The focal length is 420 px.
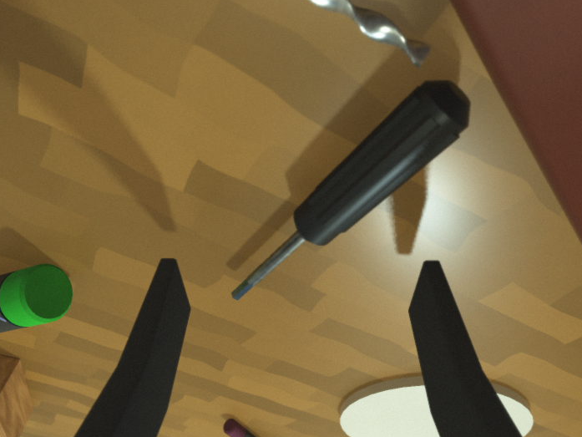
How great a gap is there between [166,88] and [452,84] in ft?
0.193

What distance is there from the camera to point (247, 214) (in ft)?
0.379

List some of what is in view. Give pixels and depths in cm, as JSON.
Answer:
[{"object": "coaster", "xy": [410, 412], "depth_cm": 18.8}, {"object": "screwdriver", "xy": [375, 169], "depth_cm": 8.6}]

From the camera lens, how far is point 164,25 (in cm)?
8.2

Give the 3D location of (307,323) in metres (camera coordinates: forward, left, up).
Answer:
(0.152, -0.006, -0.038)

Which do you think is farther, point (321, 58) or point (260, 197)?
point (260, 197)

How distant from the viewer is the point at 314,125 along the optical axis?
0.309 feet

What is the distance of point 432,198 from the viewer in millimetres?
106

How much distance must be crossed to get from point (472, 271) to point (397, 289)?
0.023m

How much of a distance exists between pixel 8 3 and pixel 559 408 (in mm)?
232

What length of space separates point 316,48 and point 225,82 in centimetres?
2.1

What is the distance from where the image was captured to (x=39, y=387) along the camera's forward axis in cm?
21.5

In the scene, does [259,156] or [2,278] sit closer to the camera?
[259,156]

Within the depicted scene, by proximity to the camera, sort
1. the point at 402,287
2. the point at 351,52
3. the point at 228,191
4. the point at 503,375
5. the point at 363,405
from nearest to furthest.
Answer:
the point at 351,52
the point at 228,191
the point at 402,287
the point at 503,375
the point at 363,405

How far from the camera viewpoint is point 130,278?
14.2 centimetres

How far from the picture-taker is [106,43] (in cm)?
8.5

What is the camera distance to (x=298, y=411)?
0.208 m

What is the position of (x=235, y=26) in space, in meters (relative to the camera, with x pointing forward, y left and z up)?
(0.081, 0.011, 0.037)
